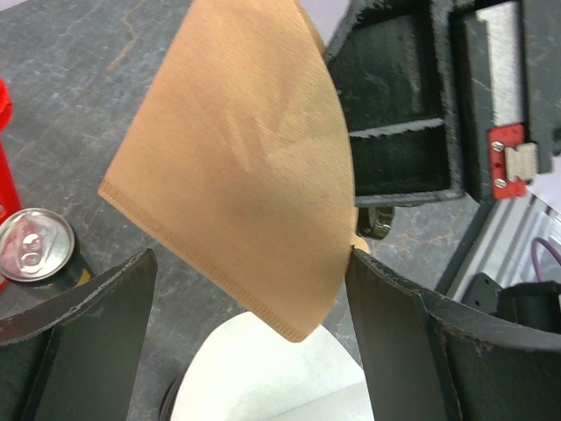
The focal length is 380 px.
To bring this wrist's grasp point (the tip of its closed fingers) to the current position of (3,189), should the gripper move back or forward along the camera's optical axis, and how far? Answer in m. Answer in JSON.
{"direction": "forward", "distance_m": 0.118}

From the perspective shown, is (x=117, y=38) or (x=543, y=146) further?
(x=117, y=38)

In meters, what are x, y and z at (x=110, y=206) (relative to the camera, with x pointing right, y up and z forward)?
(-0.200, 0.005, 0.432)

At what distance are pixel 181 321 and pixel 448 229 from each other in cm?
40.2

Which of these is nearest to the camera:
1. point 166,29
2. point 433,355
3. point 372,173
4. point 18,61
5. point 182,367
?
point 433,355

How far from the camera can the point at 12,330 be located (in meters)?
0.07

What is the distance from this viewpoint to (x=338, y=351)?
0.672 ft

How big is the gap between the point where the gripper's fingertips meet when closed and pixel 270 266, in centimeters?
0.8

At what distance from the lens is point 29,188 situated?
1.351 feet

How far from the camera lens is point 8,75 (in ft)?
1.51

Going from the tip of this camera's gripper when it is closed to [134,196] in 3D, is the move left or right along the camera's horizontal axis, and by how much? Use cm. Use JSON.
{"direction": "left", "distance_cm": 5.0}

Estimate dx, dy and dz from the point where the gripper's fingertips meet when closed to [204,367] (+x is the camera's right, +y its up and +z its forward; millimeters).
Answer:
(-25, -56, 31)

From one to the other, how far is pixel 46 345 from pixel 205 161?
8.7 centimetres

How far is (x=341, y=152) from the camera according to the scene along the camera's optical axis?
0.13 metres

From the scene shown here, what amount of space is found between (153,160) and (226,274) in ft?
0.18

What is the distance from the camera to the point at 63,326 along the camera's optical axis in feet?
0.24

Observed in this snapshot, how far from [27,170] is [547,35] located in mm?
485

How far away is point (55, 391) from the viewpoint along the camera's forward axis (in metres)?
0.07

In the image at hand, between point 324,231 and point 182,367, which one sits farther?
point 182,367

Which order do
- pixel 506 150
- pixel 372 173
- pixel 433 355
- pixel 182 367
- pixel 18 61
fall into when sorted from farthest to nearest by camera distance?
pixel 18 61 > pixel 182 367 > pixel 372 173 > pixel 506 150 > pixel 433 355

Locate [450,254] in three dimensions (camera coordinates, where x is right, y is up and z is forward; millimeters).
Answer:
(241, -63, 554)

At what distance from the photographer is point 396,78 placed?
0.12 metres

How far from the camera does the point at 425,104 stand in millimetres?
120

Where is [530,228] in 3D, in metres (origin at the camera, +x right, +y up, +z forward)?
(0.393, -0.028, 0.620)

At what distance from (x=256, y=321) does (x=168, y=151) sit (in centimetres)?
10.4

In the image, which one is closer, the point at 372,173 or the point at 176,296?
the point at 372,173

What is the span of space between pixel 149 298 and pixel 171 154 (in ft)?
0.18
